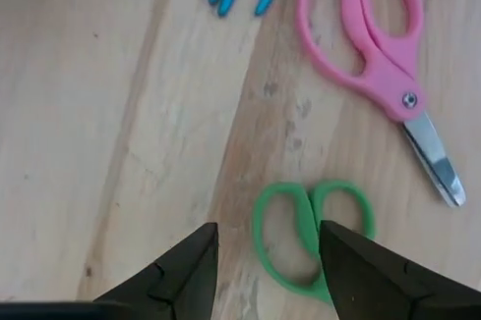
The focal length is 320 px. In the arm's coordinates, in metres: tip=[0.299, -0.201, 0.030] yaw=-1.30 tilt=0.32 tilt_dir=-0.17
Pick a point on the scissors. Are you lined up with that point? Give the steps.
Scissors: at (386, 82)
Going straight down, the gripper lands at: (247, 213)
Offset right in the image ≈ 0.062 m
Offset up in the image ≈ 0.059 m
Image right, in the arm's axes = (cos(yaw), sin(yaw)) = (cos(-1.30), sin(-1.30)) = (0.267, -0.964)
Image up, in the arm's axes = (-sin(yaw), cos(yaw)) = (0.964, 0.267)
Move = offset right · image right + offset up · image up = 0.062 · (0.267, -0.964) + 0.059 · (0.964, 0.267) = (0.073, -0.044) m
Target = tip + move = (0.299, -0.201) + (0.073, -0.044) = (0.372, -0.245) m
Length of the move = √(0.073² + (-0.044)²) = 0.085 m
Lined up (within 0.02 m)? 0.085 ≥ 0.02, so no
